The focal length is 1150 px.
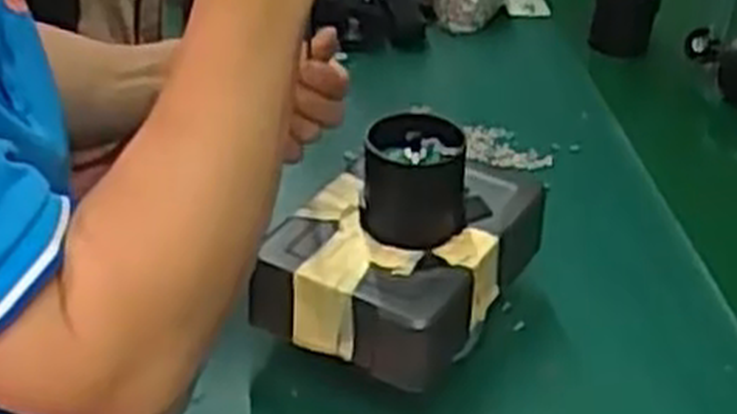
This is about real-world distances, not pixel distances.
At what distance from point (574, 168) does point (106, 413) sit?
45.0 centimetres

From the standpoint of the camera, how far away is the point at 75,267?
49.3 centimetres

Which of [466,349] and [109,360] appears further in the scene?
[466,349]

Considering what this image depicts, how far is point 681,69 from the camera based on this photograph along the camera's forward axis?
100.5 centimetres

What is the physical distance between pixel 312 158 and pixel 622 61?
30.9cm

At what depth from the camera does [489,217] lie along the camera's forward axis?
25.60 inches

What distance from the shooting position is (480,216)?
2.155 feet

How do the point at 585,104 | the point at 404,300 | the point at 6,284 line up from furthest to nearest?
the point at 585,104
the point at 404,300
the point at 6,284

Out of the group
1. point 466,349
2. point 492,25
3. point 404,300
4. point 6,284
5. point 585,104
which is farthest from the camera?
point 492,25

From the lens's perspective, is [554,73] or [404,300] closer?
[404,300]

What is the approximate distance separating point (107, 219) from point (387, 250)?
0.173m

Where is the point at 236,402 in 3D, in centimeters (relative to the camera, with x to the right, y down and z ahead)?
(-7.1, 10.6, 63.1)

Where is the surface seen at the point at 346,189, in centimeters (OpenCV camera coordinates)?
(-1.2, -1.0, 66.8)

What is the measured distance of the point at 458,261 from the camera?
625 millimetres

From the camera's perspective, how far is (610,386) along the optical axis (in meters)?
0.640

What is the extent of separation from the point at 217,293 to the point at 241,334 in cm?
14.1

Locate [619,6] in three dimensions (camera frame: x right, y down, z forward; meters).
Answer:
(0.228, -0.182, 1.030)

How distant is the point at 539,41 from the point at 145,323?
0.657 metres

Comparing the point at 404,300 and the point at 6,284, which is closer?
the point at 6,284

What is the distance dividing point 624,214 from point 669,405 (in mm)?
208

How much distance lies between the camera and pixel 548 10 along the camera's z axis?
1083 mm

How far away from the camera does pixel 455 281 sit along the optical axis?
607 millimetres

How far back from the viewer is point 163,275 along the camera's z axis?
49.0 cm
